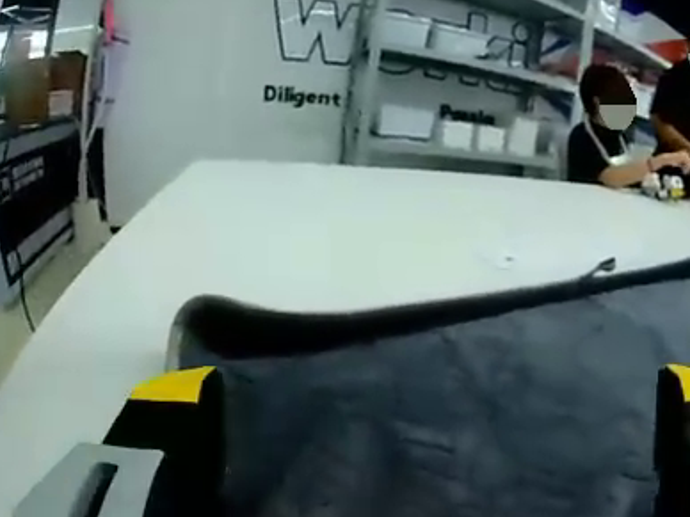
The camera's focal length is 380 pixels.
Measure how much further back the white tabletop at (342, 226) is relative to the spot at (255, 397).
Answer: 305 millimeters
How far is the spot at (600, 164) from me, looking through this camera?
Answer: 1229 millimeters
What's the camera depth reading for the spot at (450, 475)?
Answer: 155 millimeters
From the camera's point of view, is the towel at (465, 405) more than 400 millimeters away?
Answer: no
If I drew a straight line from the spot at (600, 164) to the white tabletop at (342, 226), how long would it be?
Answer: 1290 millimeters
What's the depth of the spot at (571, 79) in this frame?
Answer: 2540 millimeters
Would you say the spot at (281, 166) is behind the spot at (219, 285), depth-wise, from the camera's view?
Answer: yes
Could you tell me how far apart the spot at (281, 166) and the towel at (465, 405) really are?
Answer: 758 millimeters
